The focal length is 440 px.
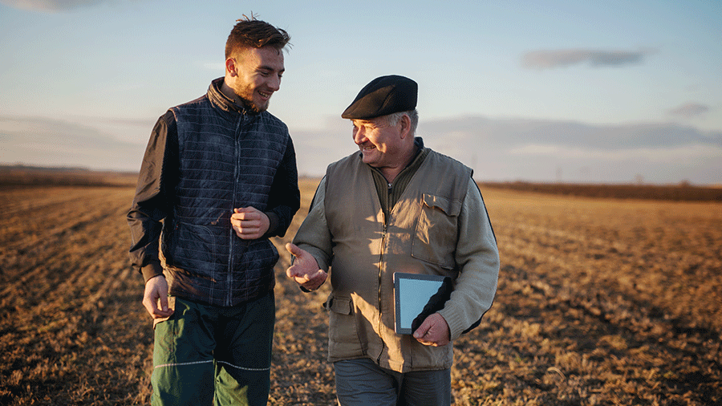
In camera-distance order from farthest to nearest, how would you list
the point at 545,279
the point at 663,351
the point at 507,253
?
1. the point at 507,253
2. the point at 545,279
3. the point at 663,351

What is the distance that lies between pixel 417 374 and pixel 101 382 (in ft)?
12.4

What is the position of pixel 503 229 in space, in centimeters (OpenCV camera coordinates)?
(622, 114, 1934)

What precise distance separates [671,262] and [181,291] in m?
13.1

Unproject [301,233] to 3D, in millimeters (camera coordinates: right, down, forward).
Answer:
(-351, 177, 2600)

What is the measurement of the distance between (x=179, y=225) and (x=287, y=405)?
8.34 feet

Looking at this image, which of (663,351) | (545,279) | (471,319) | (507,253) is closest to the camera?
(471,319)

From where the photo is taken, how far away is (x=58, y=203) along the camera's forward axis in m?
29.4

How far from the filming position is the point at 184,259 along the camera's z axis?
7.96 ft

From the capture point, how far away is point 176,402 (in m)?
2.22

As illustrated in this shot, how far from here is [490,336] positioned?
6.30 m

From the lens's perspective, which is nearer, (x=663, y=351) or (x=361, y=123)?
(x=361, y=123)

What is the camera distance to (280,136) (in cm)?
279

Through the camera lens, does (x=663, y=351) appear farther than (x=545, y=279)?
No

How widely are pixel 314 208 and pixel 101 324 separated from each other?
534cm

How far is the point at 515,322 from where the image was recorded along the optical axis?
686cm

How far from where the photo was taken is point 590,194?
180 ft

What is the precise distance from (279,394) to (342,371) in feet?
7.52

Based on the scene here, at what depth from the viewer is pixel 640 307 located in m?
7.80

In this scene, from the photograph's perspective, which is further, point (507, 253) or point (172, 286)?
point (507, 253)

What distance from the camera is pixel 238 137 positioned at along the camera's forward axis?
2.58 meters

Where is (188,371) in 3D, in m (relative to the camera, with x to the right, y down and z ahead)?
(-0.89, 0.86, 2.28)

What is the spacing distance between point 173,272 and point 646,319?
24.0 ft
